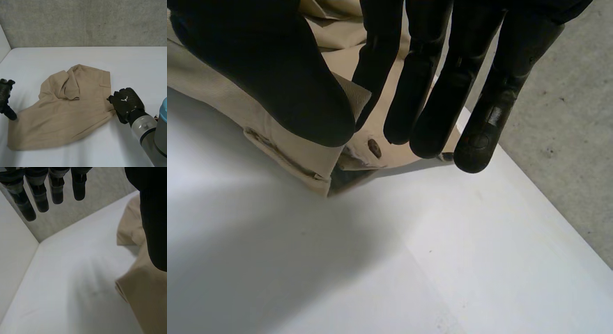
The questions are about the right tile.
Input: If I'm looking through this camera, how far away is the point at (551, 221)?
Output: I'd say 20.9 in.
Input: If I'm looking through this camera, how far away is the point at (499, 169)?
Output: I'd say 21.0 in.
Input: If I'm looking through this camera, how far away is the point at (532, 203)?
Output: I'd say 20.5 in.
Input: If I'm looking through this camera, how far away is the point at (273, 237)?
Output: I'd say 6.2 in.
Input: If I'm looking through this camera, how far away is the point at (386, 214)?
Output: I'd say 9.1 in.
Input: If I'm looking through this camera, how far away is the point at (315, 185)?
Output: I'd say 7.6 in.
